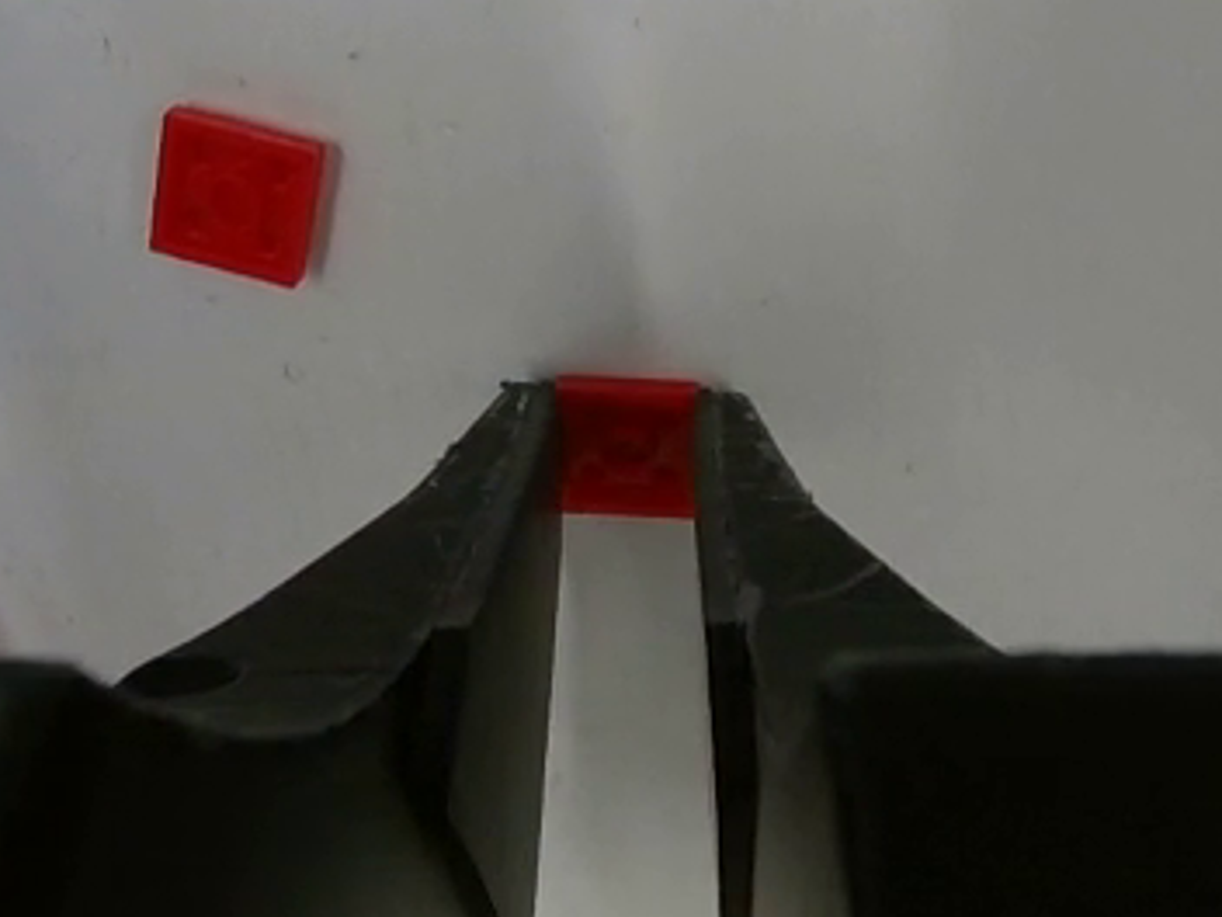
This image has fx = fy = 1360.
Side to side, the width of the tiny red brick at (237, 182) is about 1.7 centimetres.
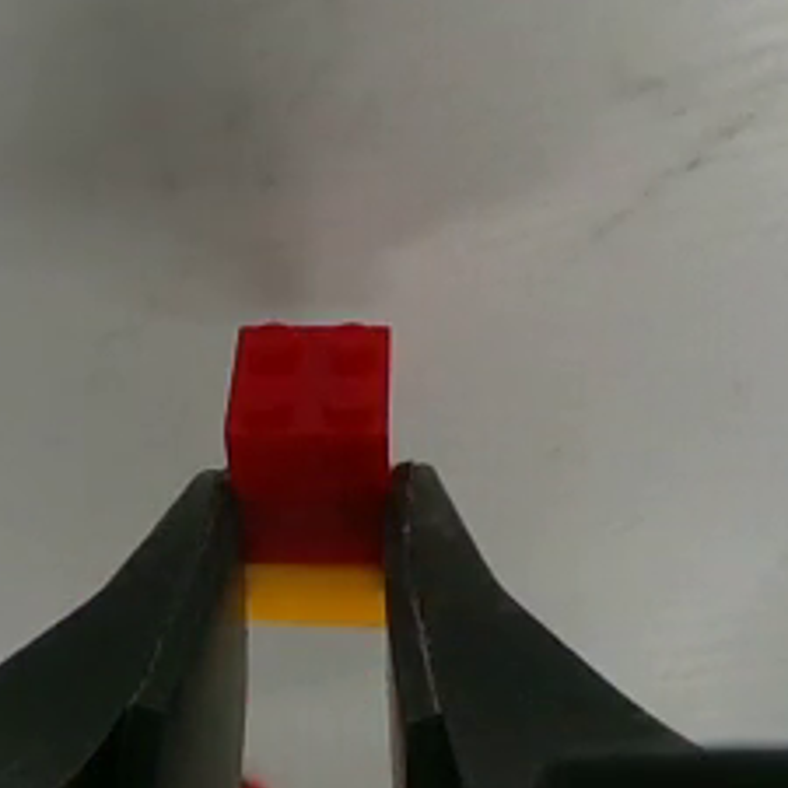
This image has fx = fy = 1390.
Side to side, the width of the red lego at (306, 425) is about 1.5 centimetres.
